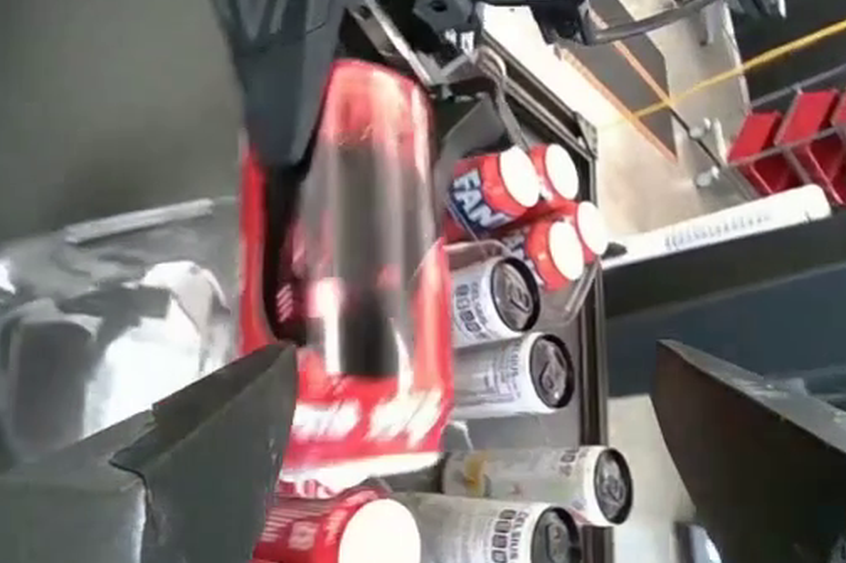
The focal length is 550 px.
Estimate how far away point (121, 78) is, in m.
0.39
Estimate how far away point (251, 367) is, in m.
0.09
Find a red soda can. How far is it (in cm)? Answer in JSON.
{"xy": [493, 192], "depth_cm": 49.8}
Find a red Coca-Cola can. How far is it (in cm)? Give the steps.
Location: (554, 162)
Edge pixels: (550, 211), (557, 145)
Size in the image = √((557 − 550)² + (211 − 145)²) = 66 px
Physical size ≈ 7.1 cm
Depth = focal length × physical size / size in the image = 550 × 7.1 / 66 = 59.2 cm
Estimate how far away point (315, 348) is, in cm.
13.3
